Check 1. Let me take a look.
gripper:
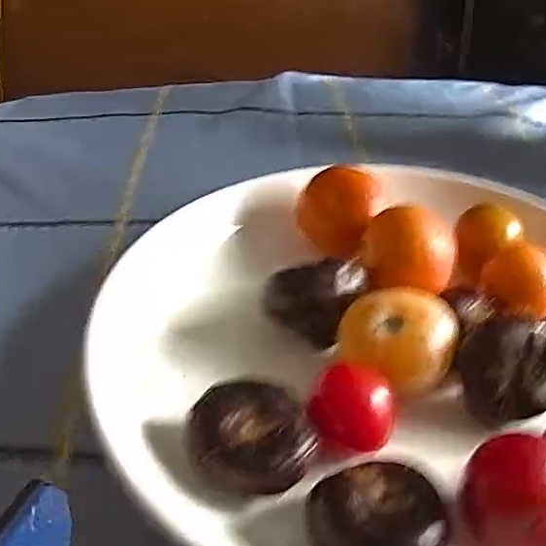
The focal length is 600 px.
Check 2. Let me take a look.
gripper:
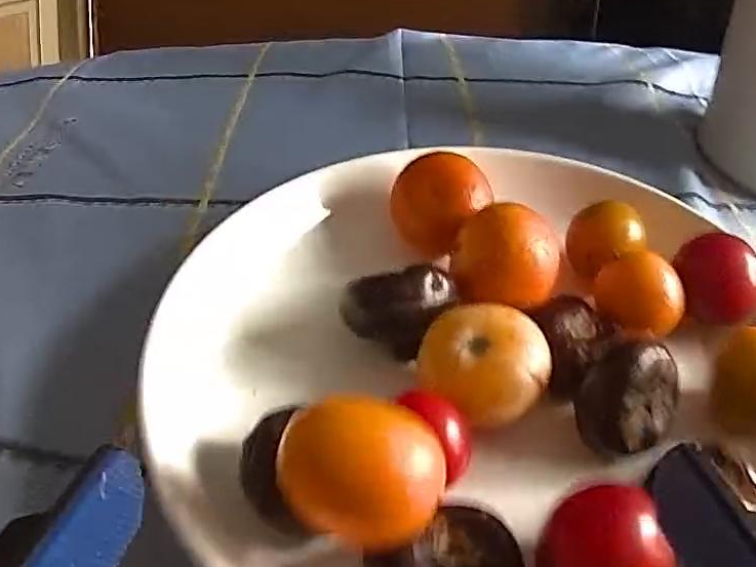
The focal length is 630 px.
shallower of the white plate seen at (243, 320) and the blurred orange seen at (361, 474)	blurred orange
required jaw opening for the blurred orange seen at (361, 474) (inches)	1.6
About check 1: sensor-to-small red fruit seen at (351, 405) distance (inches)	7.5
